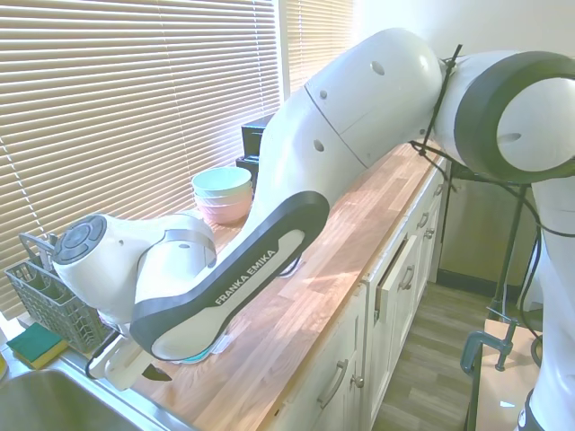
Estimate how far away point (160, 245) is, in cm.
41.2
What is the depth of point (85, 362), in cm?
46.6
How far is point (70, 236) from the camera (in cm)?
39.8
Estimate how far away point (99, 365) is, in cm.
47.7
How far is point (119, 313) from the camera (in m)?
0.447
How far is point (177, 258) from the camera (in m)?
0.398
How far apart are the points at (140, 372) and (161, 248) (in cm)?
26.2
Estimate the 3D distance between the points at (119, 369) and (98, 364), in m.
0.034
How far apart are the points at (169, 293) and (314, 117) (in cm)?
22.6
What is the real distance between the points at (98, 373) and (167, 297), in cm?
22.1
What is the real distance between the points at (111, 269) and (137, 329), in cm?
8.3
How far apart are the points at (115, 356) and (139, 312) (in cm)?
17.9
